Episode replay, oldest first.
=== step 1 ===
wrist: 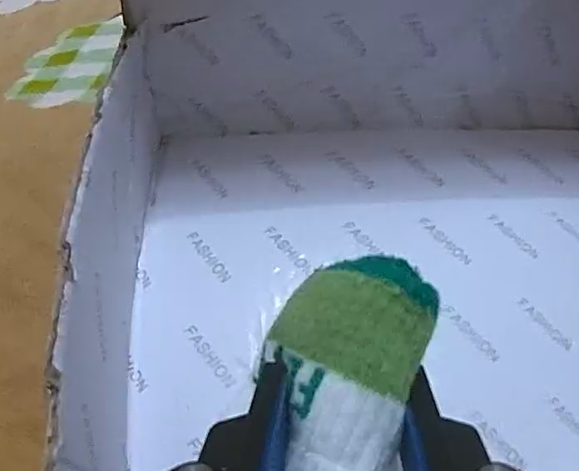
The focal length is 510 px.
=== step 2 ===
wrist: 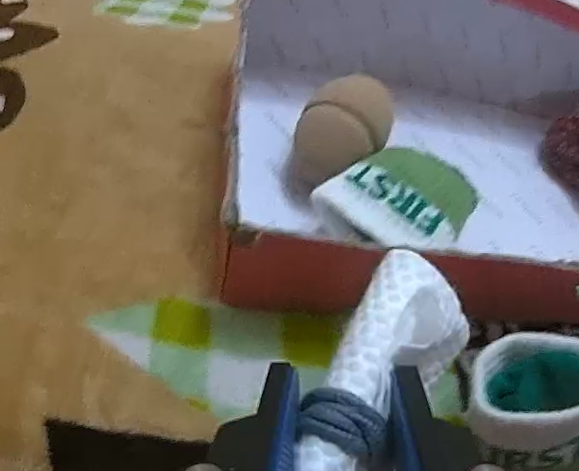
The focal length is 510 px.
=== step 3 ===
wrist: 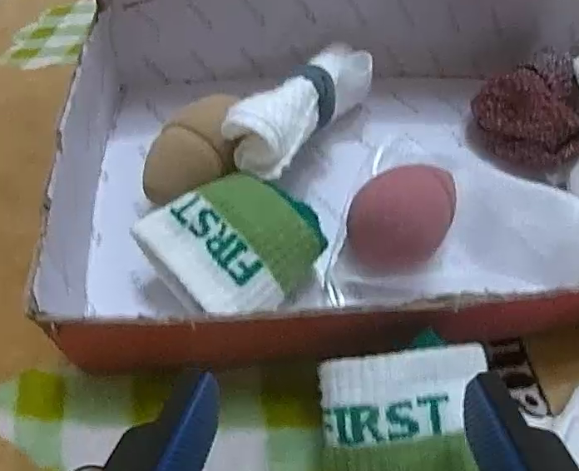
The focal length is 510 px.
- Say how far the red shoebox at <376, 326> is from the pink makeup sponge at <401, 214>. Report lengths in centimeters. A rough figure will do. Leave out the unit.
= 5
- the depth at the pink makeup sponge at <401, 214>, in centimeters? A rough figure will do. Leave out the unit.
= 18
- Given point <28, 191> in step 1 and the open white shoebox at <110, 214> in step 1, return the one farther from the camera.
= point <28, 191> in step 1
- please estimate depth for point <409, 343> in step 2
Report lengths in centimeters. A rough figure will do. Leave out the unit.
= 12
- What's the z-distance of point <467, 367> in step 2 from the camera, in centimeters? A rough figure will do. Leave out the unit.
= 19
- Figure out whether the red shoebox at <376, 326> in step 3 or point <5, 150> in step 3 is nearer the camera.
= red shoebox at <376, 326> in step 3
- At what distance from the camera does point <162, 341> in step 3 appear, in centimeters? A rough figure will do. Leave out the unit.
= 15
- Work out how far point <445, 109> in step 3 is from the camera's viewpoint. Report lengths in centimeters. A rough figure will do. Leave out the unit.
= 27
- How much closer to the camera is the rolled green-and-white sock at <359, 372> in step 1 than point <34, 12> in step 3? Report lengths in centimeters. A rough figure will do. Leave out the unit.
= 26
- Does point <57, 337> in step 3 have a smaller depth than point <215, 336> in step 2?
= Yep.
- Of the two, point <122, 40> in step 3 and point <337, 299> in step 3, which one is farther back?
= point <122, 40> in step 3
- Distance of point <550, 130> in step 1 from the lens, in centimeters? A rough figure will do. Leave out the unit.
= 21
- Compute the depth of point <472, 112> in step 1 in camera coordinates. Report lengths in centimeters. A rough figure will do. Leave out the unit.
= 20
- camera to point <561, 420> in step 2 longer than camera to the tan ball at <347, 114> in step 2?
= Nope.
